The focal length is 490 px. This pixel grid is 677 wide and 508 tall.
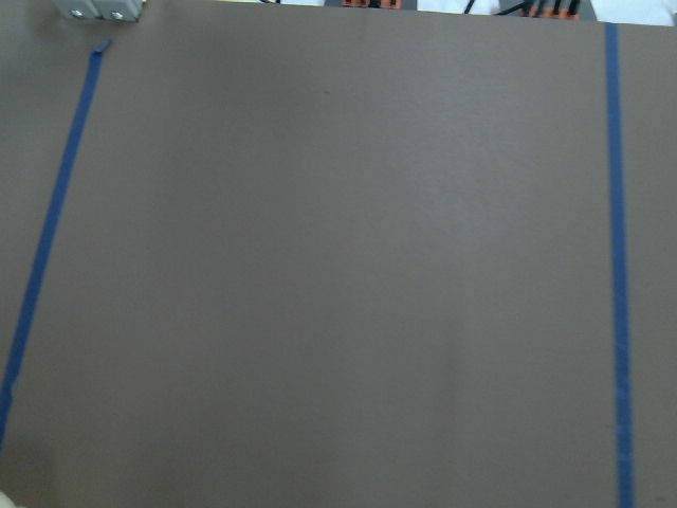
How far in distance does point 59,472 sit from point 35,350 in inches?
3.14

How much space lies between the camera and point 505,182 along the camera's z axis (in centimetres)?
35.0

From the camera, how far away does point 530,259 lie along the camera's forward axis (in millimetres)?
334

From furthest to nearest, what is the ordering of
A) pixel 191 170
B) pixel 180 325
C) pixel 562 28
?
pixel 562 28
pixel 191 170
pixel 180 325

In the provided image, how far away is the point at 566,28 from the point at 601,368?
0.262 metres

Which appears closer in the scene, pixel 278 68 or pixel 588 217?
pixel 588 217

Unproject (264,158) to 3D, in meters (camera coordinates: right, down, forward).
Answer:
(-0.055, -0.069, 0.360)

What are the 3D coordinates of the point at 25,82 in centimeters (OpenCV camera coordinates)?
(-24.6, -13.4, 38.2)

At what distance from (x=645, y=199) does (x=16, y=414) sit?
447 mm

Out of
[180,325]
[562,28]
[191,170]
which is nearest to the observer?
[180,325]

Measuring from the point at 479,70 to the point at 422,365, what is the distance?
0.747ft

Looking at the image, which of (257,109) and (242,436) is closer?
(242,436)

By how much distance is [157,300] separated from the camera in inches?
13.06

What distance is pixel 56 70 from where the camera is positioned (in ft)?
1.262

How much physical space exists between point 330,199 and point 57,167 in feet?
0.669

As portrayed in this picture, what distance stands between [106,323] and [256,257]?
10.9 cm

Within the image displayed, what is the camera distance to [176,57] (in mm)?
386

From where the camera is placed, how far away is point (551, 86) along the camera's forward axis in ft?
1.215

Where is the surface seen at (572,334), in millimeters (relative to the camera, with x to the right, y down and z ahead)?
(152, 54, 319)

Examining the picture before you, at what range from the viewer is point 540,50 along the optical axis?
37.9cm

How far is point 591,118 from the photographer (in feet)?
1.188

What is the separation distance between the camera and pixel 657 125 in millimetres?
359

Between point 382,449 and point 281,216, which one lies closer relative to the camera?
point 382,449
